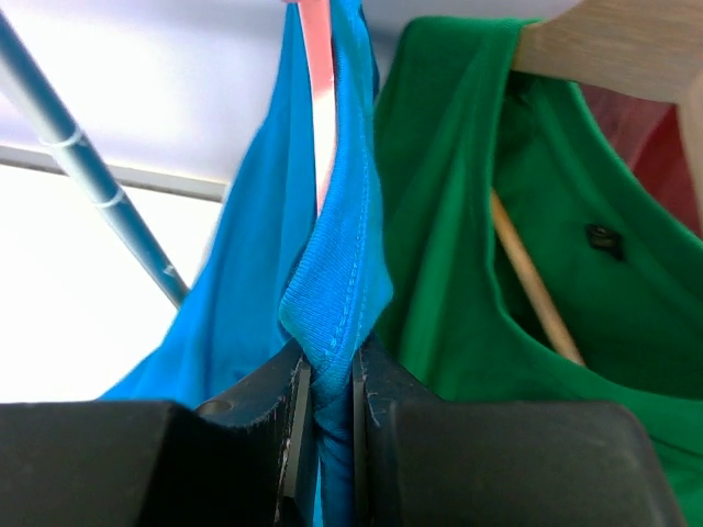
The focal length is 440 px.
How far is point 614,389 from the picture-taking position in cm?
15.7

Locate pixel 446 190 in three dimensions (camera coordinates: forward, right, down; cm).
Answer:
(24.0, 5.1, -4.2)

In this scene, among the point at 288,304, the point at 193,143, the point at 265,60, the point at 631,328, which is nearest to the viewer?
the point at 288,304

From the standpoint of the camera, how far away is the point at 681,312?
13.9 cm

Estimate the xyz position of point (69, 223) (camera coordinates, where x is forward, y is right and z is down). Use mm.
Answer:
(567, -375, -57)

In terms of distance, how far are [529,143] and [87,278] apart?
0.53 m

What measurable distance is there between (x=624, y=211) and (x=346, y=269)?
112mm

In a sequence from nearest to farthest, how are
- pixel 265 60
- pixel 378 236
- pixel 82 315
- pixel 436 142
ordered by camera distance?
1. pixel 378 236
2. pixel 436 142
3. pixel 265 60
4. pixel 82 315

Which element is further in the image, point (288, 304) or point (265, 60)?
point (265, 60)

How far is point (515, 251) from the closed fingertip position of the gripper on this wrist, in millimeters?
108

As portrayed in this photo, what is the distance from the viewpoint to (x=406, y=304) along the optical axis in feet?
0.97

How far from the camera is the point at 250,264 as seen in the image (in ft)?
1.20

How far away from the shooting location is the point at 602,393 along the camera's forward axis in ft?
0.53

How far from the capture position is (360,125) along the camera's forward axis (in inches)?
5.07

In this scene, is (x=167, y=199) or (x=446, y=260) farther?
(x=167, y=199)

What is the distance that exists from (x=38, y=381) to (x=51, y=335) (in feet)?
0.17

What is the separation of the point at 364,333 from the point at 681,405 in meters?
0.10

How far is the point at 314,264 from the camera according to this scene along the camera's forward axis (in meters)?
0.11

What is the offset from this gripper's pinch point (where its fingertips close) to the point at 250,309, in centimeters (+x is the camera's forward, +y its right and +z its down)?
(22.6, -8.4, 1.7)

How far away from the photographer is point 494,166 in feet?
0.72

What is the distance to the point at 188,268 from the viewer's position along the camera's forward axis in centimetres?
54.2

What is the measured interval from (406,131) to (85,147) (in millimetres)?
191

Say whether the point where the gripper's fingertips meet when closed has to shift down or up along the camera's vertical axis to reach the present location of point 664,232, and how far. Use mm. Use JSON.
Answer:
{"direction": "up", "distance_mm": 31}

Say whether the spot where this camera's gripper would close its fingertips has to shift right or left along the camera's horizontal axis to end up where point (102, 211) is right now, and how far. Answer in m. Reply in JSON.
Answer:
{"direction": "left", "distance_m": 0.160}

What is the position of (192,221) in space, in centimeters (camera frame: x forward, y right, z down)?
(57.4, -21.3, -6.0)

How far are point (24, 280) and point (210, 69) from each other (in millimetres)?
349

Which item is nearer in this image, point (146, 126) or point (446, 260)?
point (446, 260)
